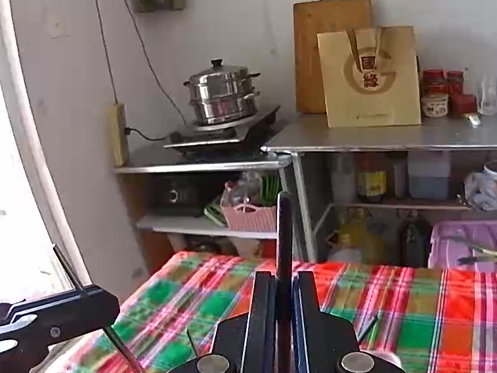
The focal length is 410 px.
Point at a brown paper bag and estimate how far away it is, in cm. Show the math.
Pixel: (371, 84)
Edge pixels: (323, 81), (417, 74)
Size in pixels = sqrt((417 - 323)^2 + (81 - 74)^2) = 94 px
Actual size: about 30.5 cm
Distance = focal length * actual size / size in pixels = 410 * 30.5 / 94 = 133.0 cm
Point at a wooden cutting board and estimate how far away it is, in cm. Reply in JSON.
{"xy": [345, 13], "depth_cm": 140.3}
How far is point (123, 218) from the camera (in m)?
1.55
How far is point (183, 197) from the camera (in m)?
1.57
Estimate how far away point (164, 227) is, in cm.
155.8
